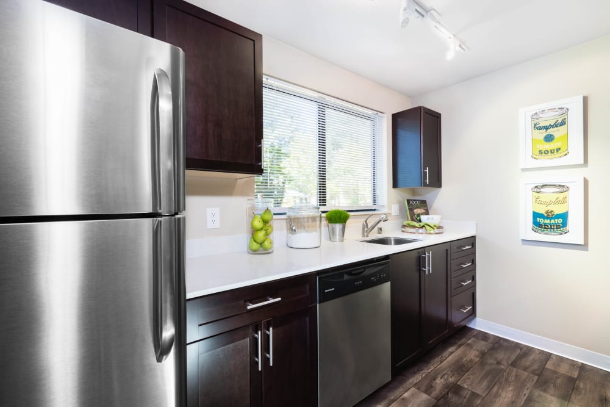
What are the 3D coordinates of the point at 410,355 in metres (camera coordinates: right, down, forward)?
(0.74, 1.06, 1.97)

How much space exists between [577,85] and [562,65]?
21 centimetres

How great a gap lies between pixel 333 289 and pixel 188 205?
3.15ft

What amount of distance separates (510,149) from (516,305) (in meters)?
1.38

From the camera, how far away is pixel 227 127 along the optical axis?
1.41 m

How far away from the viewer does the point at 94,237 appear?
2.14ft

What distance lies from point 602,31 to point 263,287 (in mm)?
2864

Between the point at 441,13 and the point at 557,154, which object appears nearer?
the point at 441,13

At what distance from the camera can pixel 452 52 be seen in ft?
6.48

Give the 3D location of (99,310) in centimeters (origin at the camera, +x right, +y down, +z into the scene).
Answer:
(-48, 25, 65)

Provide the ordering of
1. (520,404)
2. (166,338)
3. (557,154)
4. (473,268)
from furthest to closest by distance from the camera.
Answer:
(473,268), (557,154), (520,404), (166,338)

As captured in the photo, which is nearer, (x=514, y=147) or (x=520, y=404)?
(x=520, y=404)

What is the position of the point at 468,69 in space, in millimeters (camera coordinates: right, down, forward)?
(1477, -1209, 2545)

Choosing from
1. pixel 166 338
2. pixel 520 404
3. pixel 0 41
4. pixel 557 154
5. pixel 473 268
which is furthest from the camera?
pixel 473 268

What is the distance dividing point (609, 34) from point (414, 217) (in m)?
1.95

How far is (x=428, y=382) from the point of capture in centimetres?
189

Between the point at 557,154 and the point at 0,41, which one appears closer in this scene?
the point at 0,41

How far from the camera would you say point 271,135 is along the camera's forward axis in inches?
83.0

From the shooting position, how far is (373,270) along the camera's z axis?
66.3 inches

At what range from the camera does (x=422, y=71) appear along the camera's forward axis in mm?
2547

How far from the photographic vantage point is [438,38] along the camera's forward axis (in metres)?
2.01

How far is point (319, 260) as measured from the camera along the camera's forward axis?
156 cm

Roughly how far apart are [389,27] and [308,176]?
46.3 inches
